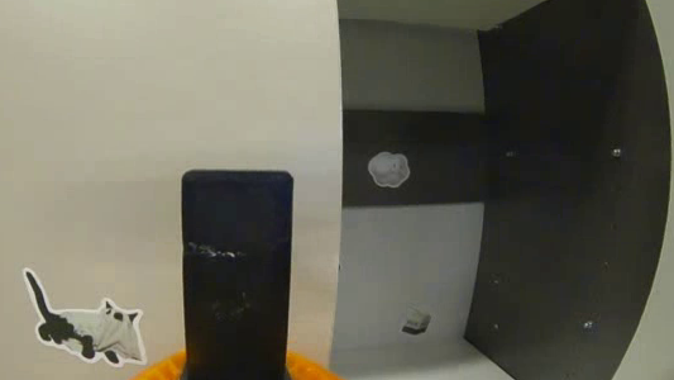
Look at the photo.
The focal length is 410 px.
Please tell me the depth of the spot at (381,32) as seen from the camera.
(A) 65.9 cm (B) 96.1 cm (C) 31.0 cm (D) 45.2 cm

D

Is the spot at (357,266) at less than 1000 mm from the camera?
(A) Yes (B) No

A

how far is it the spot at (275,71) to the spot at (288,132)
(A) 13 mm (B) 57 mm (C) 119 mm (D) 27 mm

D

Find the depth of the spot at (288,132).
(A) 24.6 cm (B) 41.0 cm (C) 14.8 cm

C

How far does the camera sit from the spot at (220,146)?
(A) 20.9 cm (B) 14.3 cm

B

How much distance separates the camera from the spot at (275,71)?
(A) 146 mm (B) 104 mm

A

